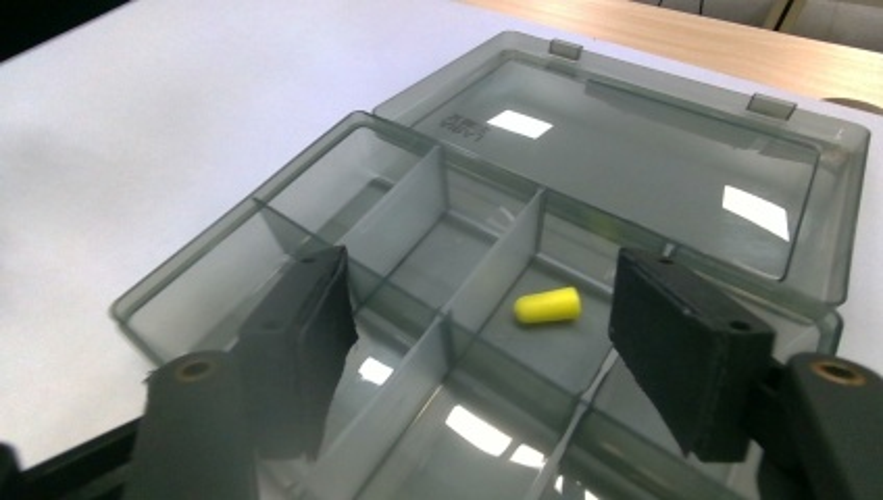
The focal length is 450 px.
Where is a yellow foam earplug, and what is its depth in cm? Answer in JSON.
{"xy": [550, 307], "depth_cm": 17.2}
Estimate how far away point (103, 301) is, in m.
0.21
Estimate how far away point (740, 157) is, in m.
0.23
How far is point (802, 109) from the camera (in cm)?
23.7
